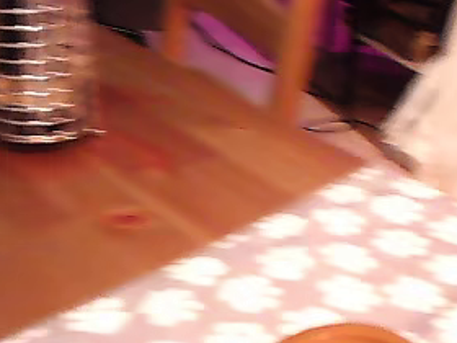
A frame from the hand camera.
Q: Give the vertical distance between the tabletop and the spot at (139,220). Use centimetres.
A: 0.0 cm
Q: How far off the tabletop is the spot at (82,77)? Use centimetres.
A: 5.2 cm
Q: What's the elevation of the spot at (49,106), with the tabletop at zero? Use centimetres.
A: 3.8 cm
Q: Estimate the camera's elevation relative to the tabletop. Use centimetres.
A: 26.8 cm
